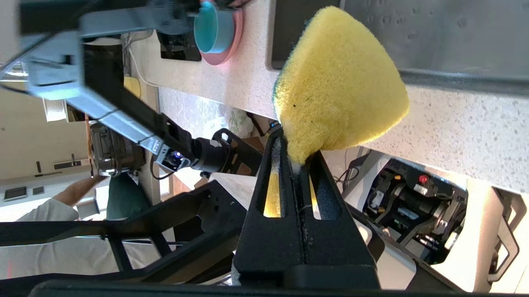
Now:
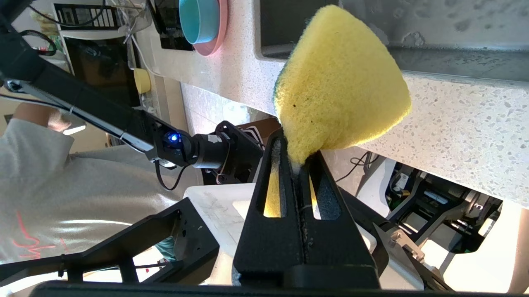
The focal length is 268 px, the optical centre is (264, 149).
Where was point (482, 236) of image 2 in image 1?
[448, 250]
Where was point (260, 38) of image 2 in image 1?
[271, 53]
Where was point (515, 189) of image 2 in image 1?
[490, 173]
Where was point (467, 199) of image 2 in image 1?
[435, 214]
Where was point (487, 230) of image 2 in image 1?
[452, 243]
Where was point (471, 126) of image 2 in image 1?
[457, 124]
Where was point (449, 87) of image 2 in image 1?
[440, 94]
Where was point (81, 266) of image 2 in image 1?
[119, 234]
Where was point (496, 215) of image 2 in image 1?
[460, 230]
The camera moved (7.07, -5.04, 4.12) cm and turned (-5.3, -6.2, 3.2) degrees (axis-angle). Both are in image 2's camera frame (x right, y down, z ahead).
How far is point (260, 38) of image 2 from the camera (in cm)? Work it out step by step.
In image 1: (271, 53)
Lens distortion: small
Without the rotation = (271, 53) rotated by (5.3, 6.2, -3.2) degrees = (295, 22)
Shift in x = 295 - 260 = 35 px
Pixels from centre = 295 - 264 = 31 px
Depth = (focal length × move right - pixels from centre × move ahead) / shift = (268 × 7.07 - 31 × 4.12) / 35 = (1894.76 - 127.72) / 35 = 1767.04 / 35 = 50.5 cm
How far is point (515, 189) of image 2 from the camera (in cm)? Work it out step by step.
In image 1: (490, 173)
Lens distortion: too large to triangulate
Estimated depth ≈ 23.1 cm
